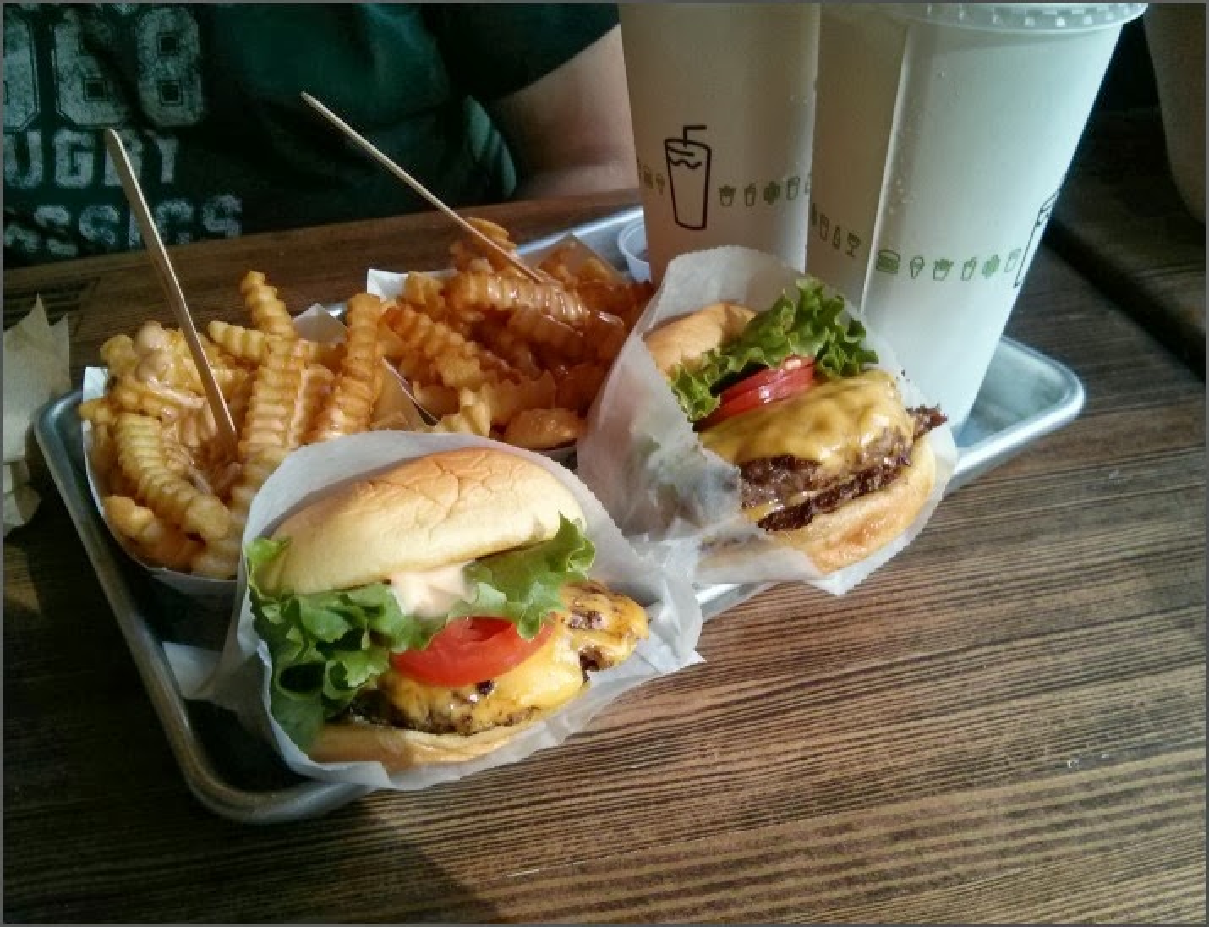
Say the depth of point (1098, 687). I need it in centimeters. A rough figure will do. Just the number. 42
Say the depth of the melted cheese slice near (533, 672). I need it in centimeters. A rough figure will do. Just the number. 38
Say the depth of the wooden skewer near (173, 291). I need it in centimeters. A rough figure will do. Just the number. 41
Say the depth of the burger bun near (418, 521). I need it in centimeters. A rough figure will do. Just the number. 37
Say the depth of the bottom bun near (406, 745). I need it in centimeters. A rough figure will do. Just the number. 37
